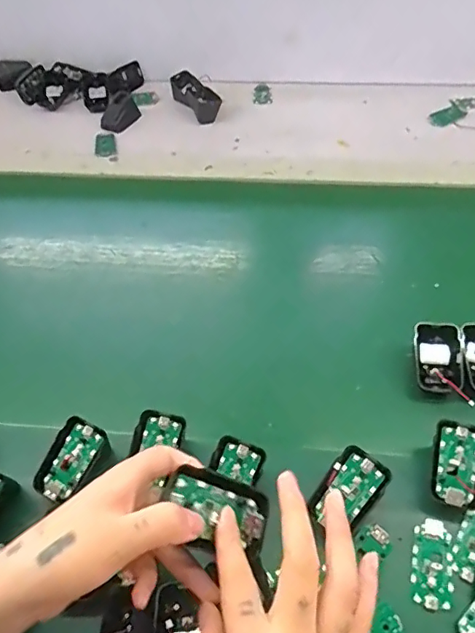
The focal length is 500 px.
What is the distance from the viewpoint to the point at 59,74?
2.984 ft

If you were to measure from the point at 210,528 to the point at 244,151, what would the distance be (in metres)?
0.617

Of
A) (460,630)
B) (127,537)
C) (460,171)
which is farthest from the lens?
(460,171)

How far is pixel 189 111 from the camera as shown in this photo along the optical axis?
851mm

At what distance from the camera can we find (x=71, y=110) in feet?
2.855

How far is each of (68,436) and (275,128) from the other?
598 millimetres

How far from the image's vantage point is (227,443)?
1.429ft

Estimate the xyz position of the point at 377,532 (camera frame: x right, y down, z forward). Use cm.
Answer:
(11.5, 17.8, 41.5)

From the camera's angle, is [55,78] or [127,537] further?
[55,78]

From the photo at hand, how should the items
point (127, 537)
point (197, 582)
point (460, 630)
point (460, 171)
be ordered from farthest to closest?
1. point (460, 171)
2. point (460, 630)
3. point (197, 582)
4. point (127, 537)

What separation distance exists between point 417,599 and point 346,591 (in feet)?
0.552

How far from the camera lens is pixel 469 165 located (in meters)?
0.736

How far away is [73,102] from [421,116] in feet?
1.952

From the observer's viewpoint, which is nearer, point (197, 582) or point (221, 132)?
point (197, 582)

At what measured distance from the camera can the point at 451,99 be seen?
0.853 metres

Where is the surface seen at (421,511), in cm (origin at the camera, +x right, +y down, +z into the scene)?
(15.6, 16.6, 42.9)

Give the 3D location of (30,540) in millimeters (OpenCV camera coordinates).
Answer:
(-112, 122, 274)

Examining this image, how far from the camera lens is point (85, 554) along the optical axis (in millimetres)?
266

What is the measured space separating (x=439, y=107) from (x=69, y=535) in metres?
0.846

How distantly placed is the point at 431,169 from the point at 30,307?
95.3 cm

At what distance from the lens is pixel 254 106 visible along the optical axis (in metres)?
0.879

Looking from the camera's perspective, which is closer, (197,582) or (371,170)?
(197,582)

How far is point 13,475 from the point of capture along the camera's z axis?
0.476m
